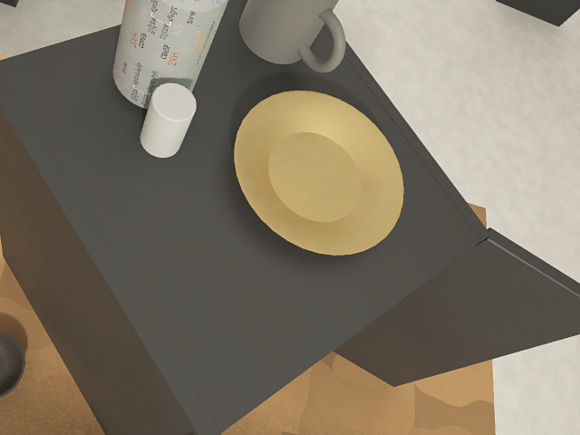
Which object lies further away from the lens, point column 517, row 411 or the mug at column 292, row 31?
point column 517, row 411

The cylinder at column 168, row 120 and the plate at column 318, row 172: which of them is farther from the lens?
plate

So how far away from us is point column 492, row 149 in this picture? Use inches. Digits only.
97.7

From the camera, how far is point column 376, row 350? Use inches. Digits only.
31.7

